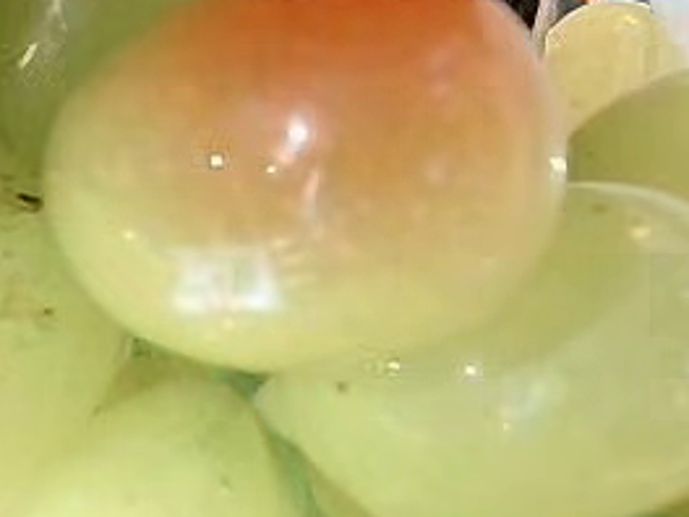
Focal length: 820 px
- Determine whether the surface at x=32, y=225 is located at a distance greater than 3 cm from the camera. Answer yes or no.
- yes
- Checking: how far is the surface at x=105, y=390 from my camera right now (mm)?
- 74 mm
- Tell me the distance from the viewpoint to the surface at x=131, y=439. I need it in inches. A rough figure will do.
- 3 in
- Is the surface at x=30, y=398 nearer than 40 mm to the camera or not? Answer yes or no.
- no
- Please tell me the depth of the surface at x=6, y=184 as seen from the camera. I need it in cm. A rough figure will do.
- 7 cm
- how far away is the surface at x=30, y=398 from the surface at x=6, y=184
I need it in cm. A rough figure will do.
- 2 cm
